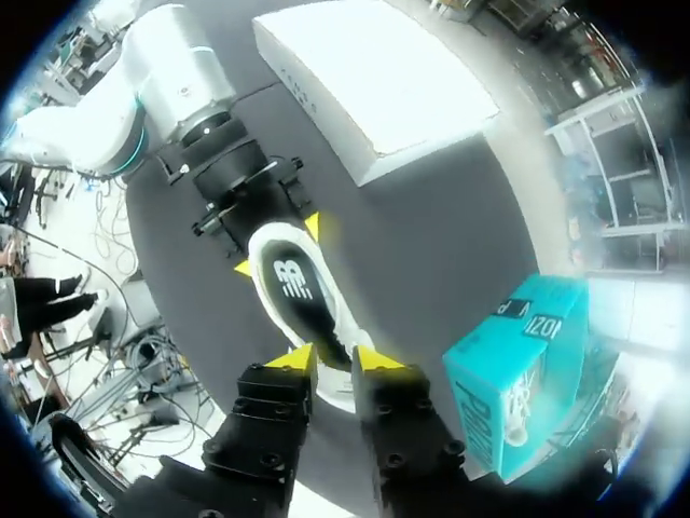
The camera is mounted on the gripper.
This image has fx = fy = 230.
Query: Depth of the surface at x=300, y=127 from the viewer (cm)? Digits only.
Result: 31.3
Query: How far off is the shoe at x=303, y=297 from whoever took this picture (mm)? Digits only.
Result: 273
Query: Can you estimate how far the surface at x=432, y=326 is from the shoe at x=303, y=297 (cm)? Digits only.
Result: 21.8
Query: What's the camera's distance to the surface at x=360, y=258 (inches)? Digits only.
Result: 12.8
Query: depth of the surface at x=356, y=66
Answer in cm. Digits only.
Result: 22.2
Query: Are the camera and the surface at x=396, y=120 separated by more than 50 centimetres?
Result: Nope
